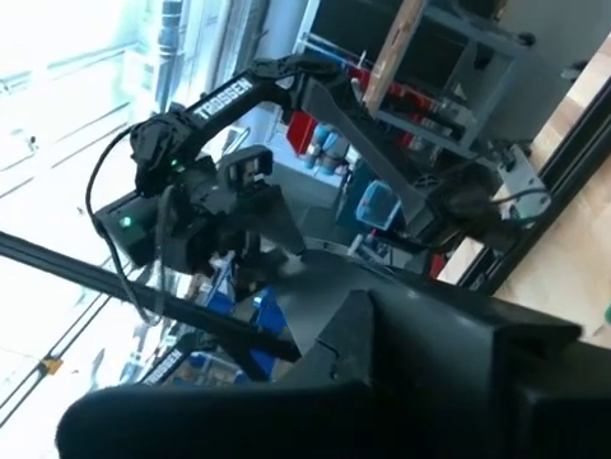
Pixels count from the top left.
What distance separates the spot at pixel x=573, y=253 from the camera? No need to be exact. Approx. 454 mm.
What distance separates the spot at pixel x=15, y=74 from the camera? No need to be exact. Approx. 2933 mm.
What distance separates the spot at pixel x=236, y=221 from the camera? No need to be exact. Approx. 405 mm.
